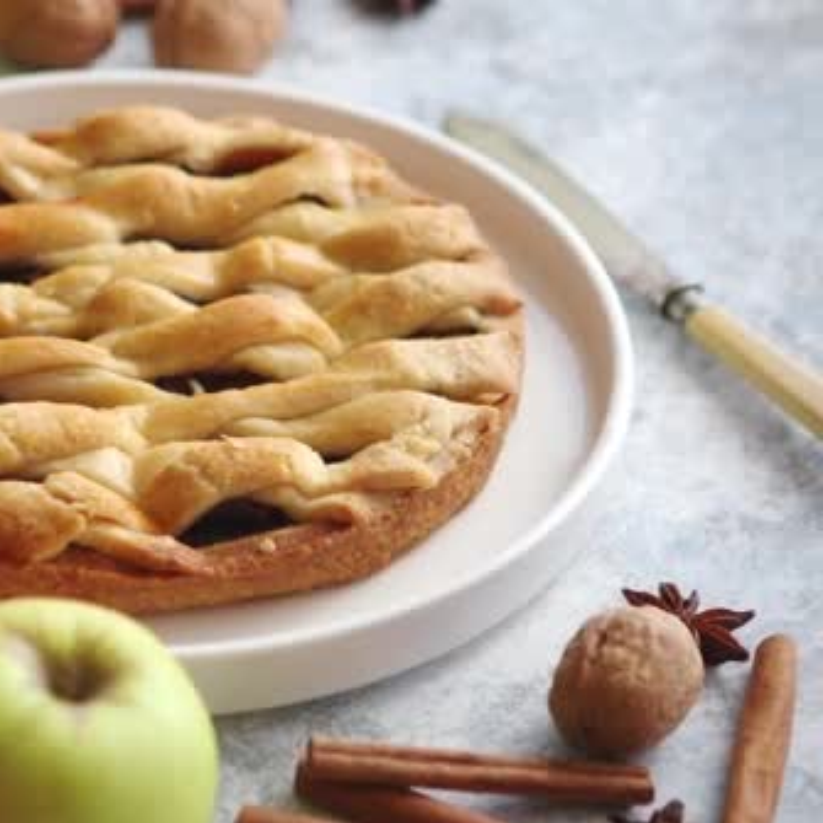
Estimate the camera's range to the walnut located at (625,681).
around 27.8 inches

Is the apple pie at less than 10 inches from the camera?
no

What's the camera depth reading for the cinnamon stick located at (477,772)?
around 27.8 inches

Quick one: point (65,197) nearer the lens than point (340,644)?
no

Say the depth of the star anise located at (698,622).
around 29.6 inches

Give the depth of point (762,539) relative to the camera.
around 31.1 inches

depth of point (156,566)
around 28.9 inches

